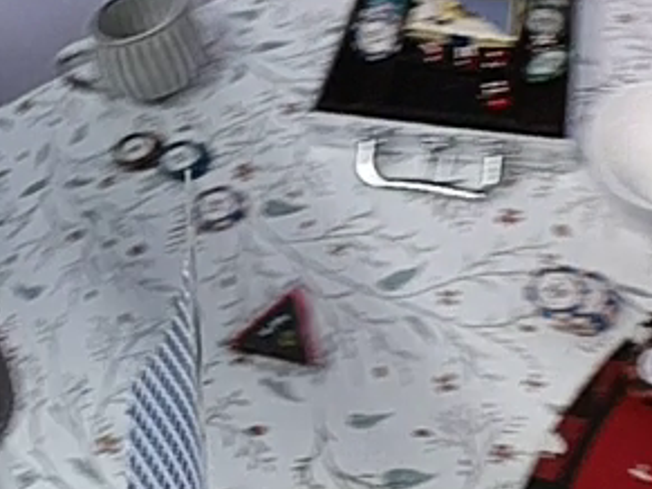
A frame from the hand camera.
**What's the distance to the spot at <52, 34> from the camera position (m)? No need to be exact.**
0.74

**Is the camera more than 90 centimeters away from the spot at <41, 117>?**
No

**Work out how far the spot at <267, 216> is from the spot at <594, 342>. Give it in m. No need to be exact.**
0.25

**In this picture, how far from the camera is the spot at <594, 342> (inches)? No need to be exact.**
18

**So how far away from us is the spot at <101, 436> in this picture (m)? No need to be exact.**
0.47

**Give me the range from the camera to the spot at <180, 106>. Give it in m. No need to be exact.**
0.65

